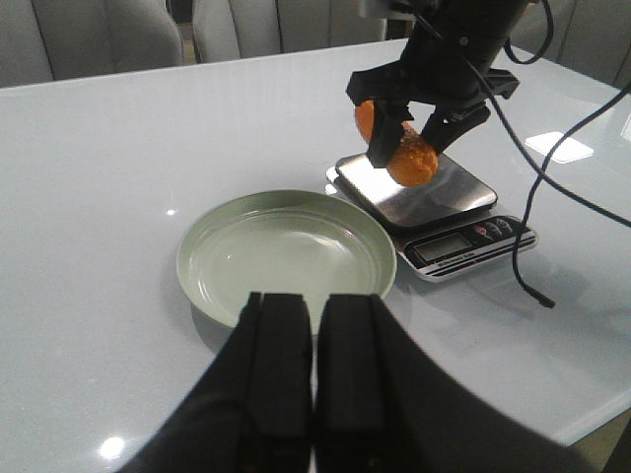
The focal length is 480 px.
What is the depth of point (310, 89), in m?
0.816
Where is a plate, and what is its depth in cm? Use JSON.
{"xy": [294, 241], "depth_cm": 48.2}
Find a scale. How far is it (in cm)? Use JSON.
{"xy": [441, 224], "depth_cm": 48.1}
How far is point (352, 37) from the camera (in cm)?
120.3
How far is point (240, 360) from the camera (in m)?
0.086
